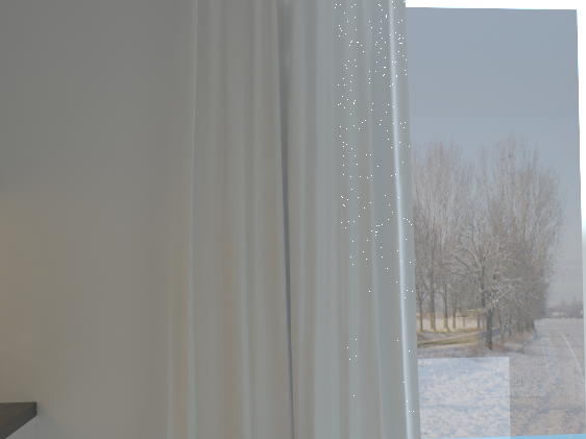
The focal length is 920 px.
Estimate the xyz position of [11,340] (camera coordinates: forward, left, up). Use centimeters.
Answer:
(282, 84, -36)

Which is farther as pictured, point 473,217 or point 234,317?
point 473,217

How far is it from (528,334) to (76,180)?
1.52 metres

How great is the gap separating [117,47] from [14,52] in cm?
31

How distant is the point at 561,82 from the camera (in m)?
3.03

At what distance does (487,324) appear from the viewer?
117 inches

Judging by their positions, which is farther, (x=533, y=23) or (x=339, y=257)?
(x=533, y=23)

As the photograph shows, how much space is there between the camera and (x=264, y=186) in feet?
9.22

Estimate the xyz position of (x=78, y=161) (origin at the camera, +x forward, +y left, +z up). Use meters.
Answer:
(2.85, 0.65, 0.18)

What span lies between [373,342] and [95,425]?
0.88 metres

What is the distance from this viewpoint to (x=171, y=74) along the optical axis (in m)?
2.88

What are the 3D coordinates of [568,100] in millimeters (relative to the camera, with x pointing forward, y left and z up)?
(3027, -918, 396)

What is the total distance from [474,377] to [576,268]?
1.62ft

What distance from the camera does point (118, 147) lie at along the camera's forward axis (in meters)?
2.86

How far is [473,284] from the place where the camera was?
299 cm

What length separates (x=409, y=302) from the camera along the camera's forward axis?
9.37 feet

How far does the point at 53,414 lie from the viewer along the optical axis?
2.82 meters

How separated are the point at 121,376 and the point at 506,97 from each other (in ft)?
4.98

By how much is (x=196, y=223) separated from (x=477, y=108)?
992 mm

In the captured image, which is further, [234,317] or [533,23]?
[533,23]

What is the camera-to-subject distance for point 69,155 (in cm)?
285
